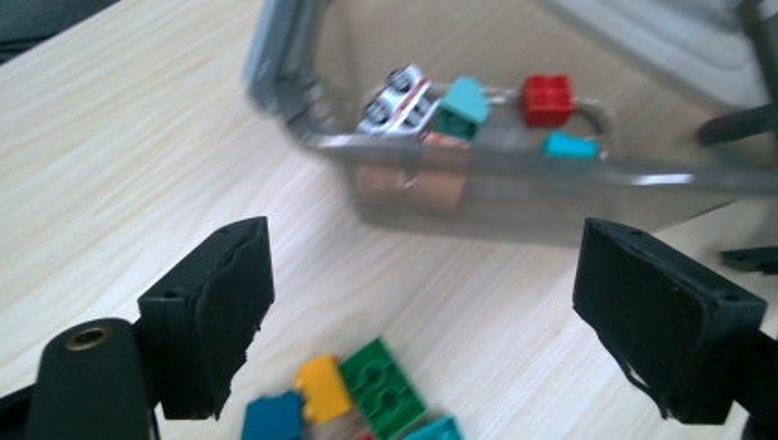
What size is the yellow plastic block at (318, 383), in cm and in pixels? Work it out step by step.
Actual span ≈ 3.1 cm
Edge pixels: (311, 361), (331, 418)
Span in pixels = √((331 − 311)² + (418 − 361)²) = 60 px
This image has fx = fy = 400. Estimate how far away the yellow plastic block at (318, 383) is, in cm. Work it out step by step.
Distance = focal length × actual span ÷ span in pixels = 400 × 3.1 ÷ 60 = 20.7 cm
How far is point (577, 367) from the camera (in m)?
0.244
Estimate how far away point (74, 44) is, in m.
0.341
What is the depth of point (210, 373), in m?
0.069
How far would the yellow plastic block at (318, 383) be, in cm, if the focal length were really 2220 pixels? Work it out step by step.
Distance = focal length × actual span ÷ span in pixels = 2220 × 3.1 ÷ 60 = 114.7 cm
